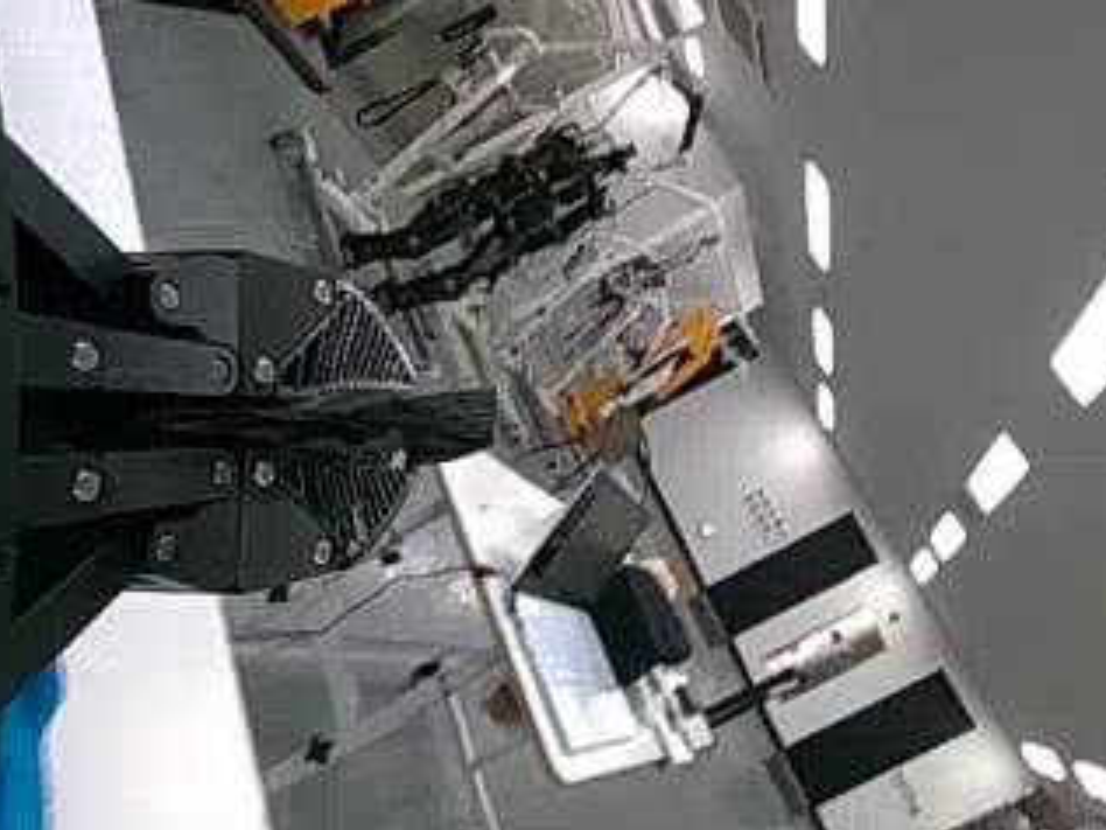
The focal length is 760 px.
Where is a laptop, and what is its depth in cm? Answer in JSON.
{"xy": [582, 551], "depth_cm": 126.5}
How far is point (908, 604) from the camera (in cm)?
845.0
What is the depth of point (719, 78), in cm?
655.2
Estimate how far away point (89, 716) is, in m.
0.343
